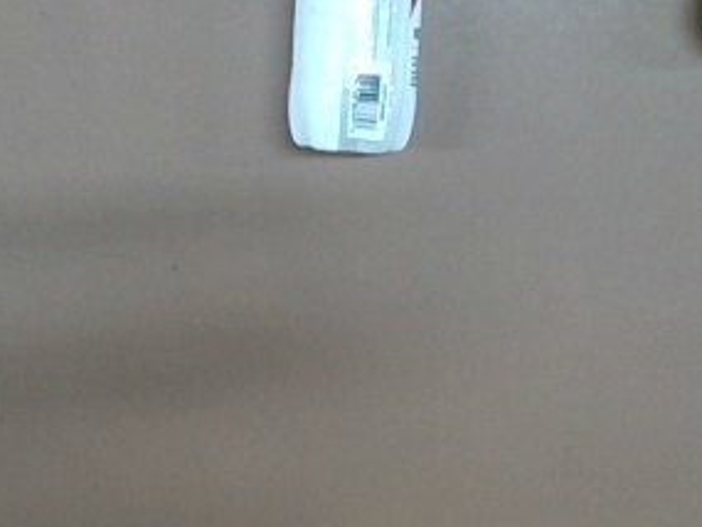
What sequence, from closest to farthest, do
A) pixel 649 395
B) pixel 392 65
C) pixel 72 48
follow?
pixel 392 65
pixel 72 48
pixel 649 395

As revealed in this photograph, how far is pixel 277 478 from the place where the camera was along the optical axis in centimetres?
66.1

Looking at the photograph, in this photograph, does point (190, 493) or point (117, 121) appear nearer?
point (117, 121)

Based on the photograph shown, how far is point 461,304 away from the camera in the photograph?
63.4 cm

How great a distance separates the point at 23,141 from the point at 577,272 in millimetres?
370

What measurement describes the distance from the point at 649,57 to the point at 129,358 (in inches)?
15.41

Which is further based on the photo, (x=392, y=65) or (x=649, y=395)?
(x=649, y=395)

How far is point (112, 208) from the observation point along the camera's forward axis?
24.41 inches

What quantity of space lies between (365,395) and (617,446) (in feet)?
0.57

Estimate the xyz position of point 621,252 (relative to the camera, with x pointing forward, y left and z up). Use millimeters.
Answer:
(626, -177, 8)

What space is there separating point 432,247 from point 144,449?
0.24 m

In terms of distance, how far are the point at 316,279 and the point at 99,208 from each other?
5.86 inches

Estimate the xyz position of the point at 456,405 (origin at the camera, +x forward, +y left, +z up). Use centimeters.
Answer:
(64.9, -7.1, -9.5)

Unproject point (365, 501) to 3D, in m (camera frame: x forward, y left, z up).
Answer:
(0.664, -0.010, -0.163)

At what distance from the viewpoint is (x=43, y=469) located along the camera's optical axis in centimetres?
65.9

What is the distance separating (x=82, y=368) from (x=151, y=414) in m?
0.06

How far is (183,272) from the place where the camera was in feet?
2.06

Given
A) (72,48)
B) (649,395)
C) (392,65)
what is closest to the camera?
(392,65)

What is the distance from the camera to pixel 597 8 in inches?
23.29

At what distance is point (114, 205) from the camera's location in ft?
2.03

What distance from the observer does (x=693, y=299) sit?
632 millimetres

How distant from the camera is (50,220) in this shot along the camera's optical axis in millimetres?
622

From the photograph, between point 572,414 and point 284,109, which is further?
point 572,414
